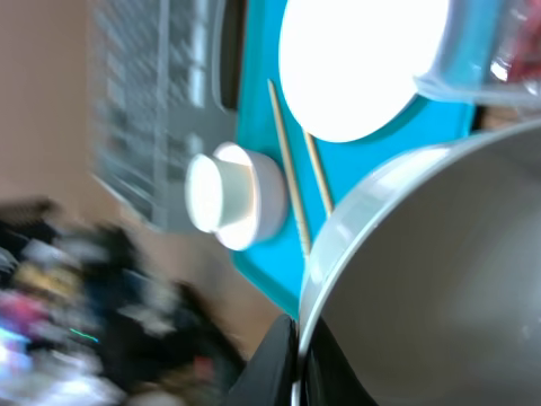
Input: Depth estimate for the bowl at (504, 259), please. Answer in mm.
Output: approx. 122 millimeters
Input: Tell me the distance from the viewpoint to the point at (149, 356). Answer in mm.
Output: approx. 519 millimeters
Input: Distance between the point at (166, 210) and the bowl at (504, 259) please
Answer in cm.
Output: approx. 41.8 centimeters
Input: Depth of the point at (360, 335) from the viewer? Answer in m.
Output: approx. 0.124 meters
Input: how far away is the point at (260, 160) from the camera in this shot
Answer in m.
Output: approx. 0.399 meters
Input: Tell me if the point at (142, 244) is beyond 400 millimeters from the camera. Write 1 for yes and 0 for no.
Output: 1
